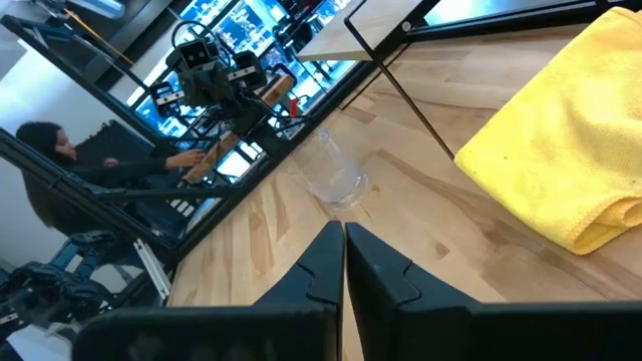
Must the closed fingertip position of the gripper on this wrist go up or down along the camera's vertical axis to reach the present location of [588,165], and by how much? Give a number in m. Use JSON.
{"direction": "up", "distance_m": 0.027}

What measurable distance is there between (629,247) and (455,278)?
0.103m

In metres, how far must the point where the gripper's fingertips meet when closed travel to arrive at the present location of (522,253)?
0.177

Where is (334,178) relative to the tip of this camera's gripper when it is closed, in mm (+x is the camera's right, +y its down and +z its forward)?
(11, -18, 330)

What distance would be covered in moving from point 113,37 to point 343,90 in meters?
3.671

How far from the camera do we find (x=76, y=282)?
794 mm

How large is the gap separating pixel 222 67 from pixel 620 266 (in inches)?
21.53

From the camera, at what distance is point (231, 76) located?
1.825 ft

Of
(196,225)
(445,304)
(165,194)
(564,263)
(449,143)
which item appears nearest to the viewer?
(445,304)

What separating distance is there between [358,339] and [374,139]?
0.306 m

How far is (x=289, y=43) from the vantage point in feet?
12.319

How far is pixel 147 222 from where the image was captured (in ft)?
2.539

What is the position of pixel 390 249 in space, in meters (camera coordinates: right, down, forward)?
(0.019, 0.018, 0.085)

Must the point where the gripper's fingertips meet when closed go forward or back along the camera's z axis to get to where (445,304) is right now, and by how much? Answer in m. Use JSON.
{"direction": "back", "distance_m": 0.051}

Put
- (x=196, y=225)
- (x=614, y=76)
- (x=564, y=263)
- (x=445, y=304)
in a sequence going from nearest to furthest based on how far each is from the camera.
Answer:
(x=445, y=304) → (x=564, y=263) → (x=614, y=76) → (x=196, y=225)

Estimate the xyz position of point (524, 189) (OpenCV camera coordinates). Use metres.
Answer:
(0.152, 0.008, 0.240)

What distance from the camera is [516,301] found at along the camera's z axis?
206mm

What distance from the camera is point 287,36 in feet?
12.172

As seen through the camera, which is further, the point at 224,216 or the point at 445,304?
the point at 224,216

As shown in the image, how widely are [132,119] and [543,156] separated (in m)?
2.532

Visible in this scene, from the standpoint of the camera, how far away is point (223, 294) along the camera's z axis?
1.656 feet

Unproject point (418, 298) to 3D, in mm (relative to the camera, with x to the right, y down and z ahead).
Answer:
(19, 22, 61)

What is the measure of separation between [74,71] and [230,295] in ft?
6.194

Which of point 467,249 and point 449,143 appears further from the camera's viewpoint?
point 449,143

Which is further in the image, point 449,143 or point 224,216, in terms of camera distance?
point 224,216

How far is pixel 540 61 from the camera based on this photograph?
35.2cm

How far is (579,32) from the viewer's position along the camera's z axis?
34.1cm
